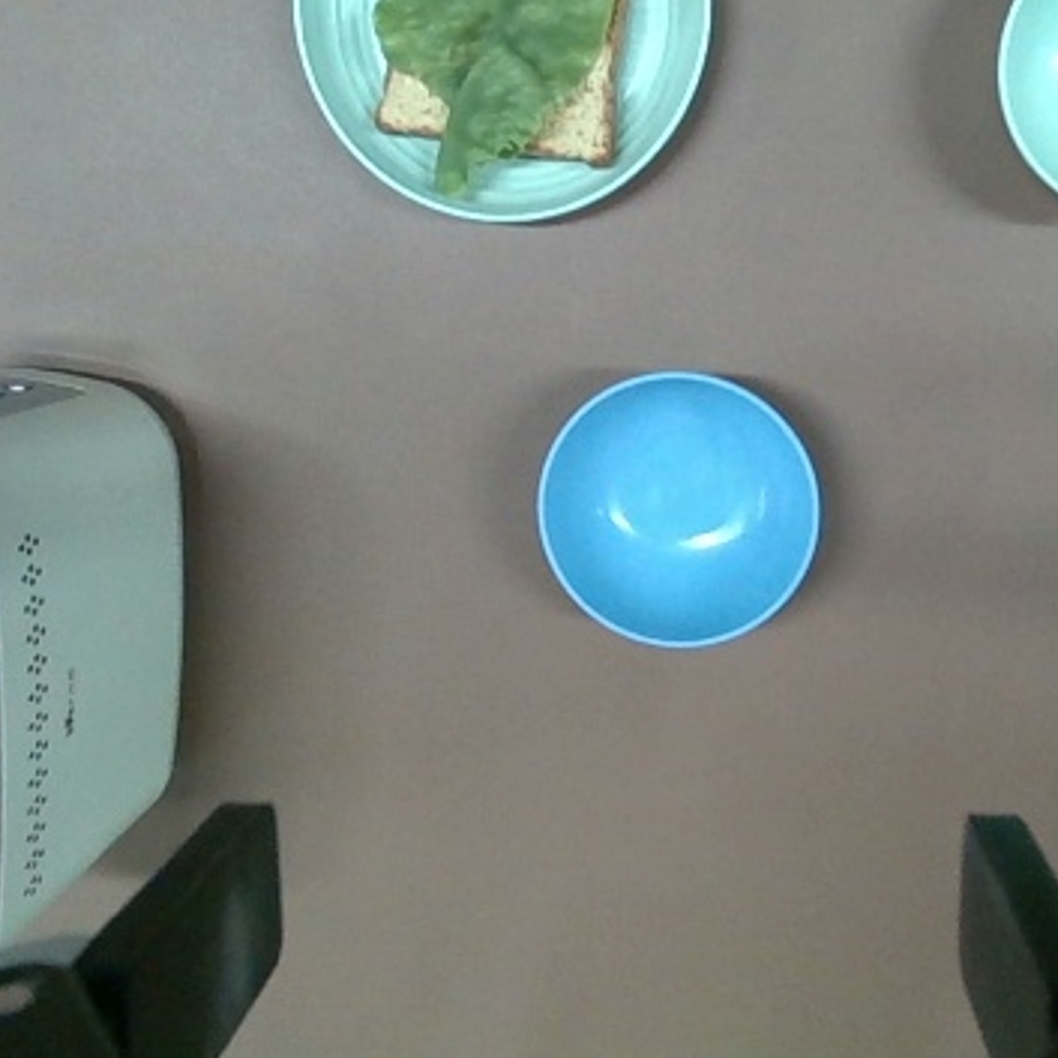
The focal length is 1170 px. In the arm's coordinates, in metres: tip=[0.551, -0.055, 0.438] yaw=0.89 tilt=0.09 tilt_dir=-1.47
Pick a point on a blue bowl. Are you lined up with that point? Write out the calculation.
Blue bowl: pixel (675, 484)
Where the gripper would land: (728, 435)
Error right in the picture ≈ -0.027 m
Error up in the picture ≈ -0.026 m
Picture right, in the arm's axes = (cos(yaw), sin(yaw)) = (cos(0.89), sin(0.89)) = (0.629, 0.777)
Picture up, in the arm's axes = (-sin(yaw), cos(yaw)) = (-0.777, 0.629)
Move = error right × picture right + error up × picture up = -0.027 × (0.629, 0.777) + (-0.026) × (-0.777, 0.629) = (0.003, -0.037) m
Target = tip + move = (0.551, -0.055) + (0.003, -0.037) = (0.554, -0.092) m
Distance to move = √(0.003² + (-0.037)²) = 0.037 m
Lined up (within 0.02 m)? 0.037 ≥ 0.02, so no
